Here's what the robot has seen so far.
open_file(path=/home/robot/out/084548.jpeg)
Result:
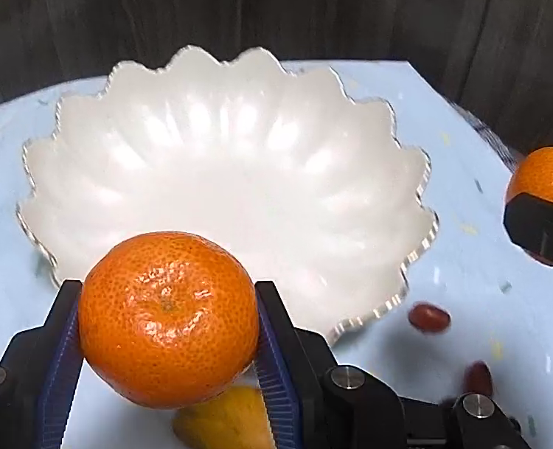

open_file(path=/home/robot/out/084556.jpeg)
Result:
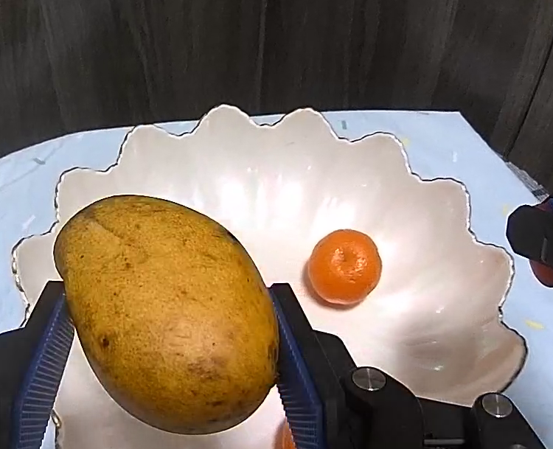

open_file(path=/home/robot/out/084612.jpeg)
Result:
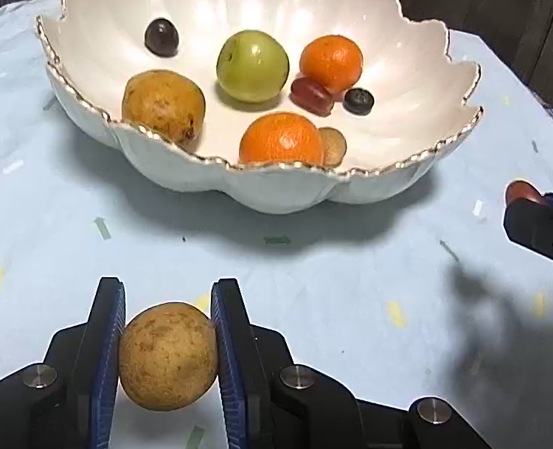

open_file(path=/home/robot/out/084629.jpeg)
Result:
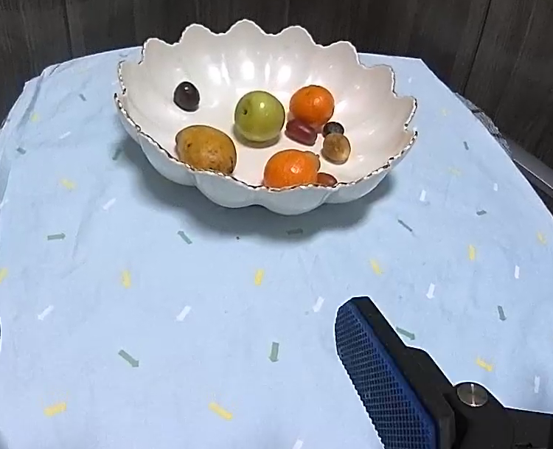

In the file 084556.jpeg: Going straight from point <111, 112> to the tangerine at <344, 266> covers 35.2 centimeters.
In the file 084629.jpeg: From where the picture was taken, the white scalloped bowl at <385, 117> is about 43.7 centimeters away.
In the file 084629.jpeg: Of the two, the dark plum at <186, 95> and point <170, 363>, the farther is the dark plum at <186, 95>.
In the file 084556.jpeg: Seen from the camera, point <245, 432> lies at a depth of 23.0 centimeters.
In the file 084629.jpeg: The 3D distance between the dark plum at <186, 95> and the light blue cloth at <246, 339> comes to 26.3 centimeters.
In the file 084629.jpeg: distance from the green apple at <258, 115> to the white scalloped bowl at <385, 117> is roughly 13.1 centimeters
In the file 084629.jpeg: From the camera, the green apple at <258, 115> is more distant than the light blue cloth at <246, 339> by 11.1 centimeters.
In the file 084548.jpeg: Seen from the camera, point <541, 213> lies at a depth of 13.8 centimeters.
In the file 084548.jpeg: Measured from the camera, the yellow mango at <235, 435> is 21.6 centimeters away.
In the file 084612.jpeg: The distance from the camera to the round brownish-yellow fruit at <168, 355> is 9.6 centimeters.
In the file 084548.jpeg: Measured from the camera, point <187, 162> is 37.2 centimeters away.
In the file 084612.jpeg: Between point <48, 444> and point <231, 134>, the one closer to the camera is point <48, 444>.
